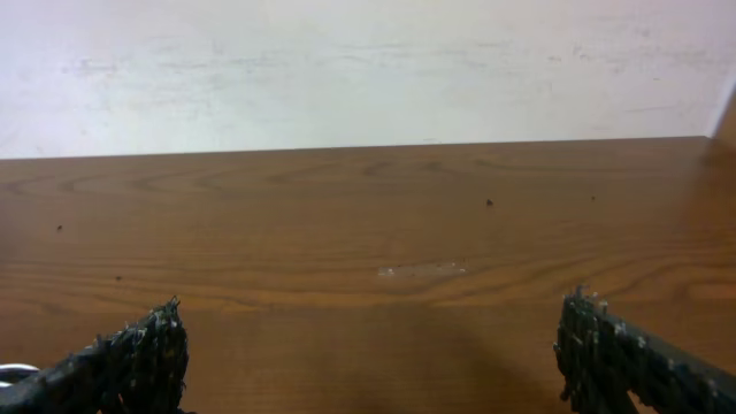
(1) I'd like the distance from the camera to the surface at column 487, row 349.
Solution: The z-distance from the camera to the surface at column 487, row 349 is 10.9 in.
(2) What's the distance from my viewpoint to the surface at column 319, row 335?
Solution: The surface at column 319, row 335 is at a depth of 11.6 in.
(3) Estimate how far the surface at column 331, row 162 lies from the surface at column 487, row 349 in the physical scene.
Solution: In the real scene, the surface at column 487, row 349 and the surface at column 331, row 162 are separated by 14.2 in, point to point.
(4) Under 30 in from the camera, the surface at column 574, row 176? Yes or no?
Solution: yes
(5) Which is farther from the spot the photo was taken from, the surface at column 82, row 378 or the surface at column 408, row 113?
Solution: Given the surface at column 82, row 378 and the surface at column 408, row 113, the farther one from the lens is the surface at column 408, row 113.
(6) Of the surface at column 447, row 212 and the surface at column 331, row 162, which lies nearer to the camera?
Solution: From the camera's viewpoint, the closer of the surface at column 447, row 212 and the surface at column 331, row 162 is the surface at column 447, row 212.
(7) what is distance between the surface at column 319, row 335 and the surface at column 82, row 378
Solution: The 3D distance between the surface at column 319, row 335 and the surface at column 82, row 378 comes to 9.4 in.
